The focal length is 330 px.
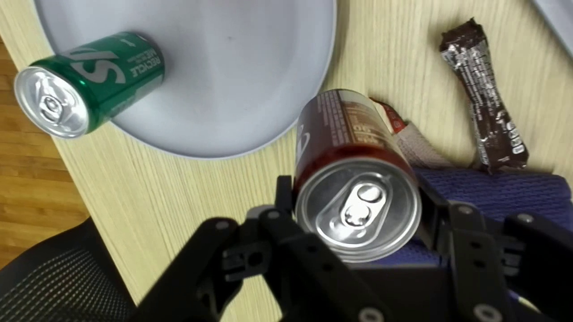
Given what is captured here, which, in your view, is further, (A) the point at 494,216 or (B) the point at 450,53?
(A) the point at 494,216

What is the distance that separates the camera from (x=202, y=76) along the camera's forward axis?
1.001 feet

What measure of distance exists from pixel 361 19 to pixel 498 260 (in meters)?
0.22

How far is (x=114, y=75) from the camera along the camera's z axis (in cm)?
24.9

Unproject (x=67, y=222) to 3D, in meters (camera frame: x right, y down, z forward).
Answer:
(-0.999, 0.281, 1.485)

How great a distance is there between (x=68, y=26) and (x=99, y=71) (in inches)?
4.00

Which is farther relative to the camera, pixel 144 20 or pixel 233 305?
pixel 233 305

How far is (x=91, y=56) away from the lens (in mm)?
242

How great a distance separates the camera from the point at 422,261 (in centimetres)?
28.3

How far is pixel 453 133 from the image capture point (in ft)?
0.96

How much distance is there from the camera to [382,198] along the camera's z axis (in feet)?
0.46

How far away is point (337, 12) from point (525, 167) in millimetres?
215

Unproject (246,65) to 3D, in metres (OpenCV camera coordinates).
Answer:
(-0.037, -0.085, 0.293)

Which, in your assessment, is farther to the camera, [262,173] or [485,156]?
[262,173]

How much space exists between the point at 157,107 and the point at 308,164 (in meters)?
0.24

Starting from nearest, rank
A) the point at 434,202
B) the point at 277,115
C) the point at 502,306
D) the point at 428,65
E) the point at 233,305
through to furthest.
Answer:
1. the point at 502,306
2. the point at 434,202
3. the point at 428,65
4. the point at 277,115
5. the point at 233,305

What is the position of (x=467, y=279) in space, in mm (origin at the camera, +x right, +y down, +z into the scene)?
(45, 30, 83)

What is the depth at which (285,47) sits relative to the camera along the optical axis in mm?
279

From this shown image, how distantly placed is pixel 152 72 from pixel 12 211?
172.6cm

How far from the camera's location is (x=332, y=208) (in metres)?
0.14

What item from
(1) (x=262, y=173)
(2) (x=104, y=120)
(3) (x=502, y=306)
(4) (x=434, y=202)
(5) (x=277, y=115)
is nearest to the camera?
(3) (x=502, y=306)

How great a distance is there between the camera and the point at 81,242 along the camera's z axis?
0.83 meters

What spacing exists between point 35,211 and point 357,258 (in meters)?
1.80
